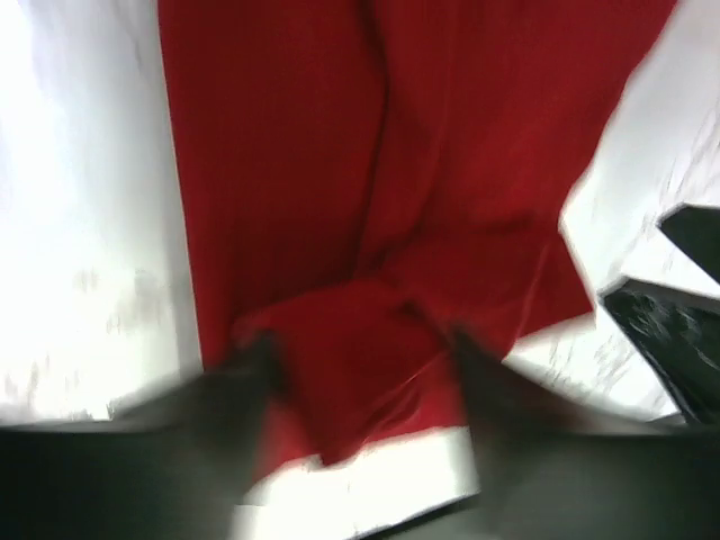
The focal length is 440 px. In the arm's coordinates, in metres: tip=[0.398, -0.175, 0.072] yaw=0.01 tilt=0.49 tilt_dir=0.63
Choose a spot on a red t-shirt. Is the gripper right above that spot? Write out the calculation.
Red t-shirt: pixel (338, 225)
Going straight down, the gripper lands at: (346, 303)
Offset right in the picture ≈ 0.008 m
Offset up in the picture ≈ 0.016 m
Picture right, in the arm's axes = (cos(yaw), sin(yaw)) = (cos(0.01), sin(0.01)) = (1.000, 0.010)
Picture up, in the arm's axes = (-sin(yaw), cos(yaw)) = (-0.010, 1.000)
Move = offset right * picture right + offset up * picture up = 0.008 * (1.000, 0.010) + 0.016 * (-0.010, 1.000) = (0.008, 0.016) m
Goal = tip + move = (0.398, -0.175) + (0.008, 0.016) = (0.406, -0.159) m
Distance to move = sqrt(0.008^2 + 0.016^2) = 0.018 m
Lined up (within 0.02 m)? 0.018 < 0.02, so yes
